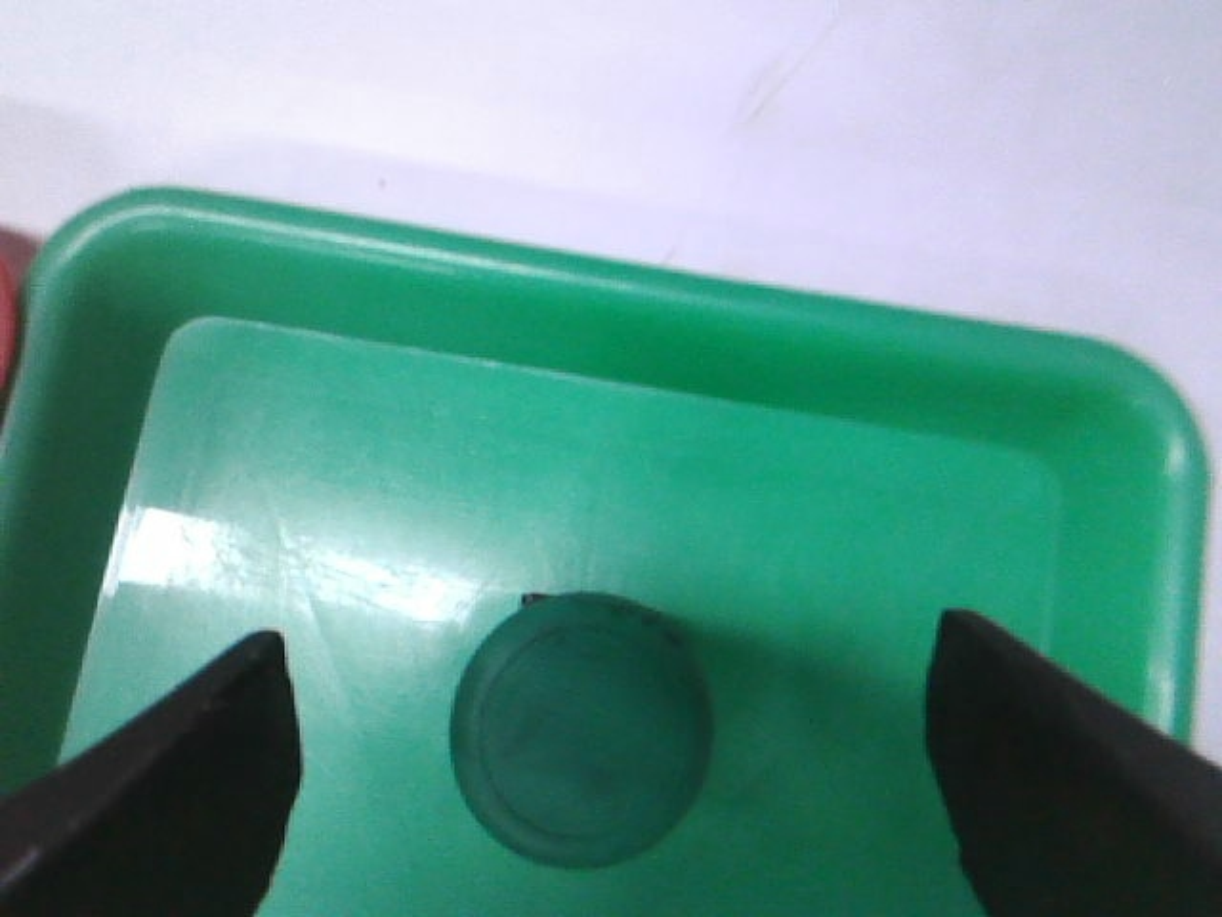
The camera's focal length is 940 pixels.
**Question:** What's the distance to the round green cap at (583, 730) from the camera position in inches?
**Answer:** 5.6 inches

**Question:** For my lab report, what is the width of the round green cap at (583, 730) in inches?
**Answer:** 1.6 inches

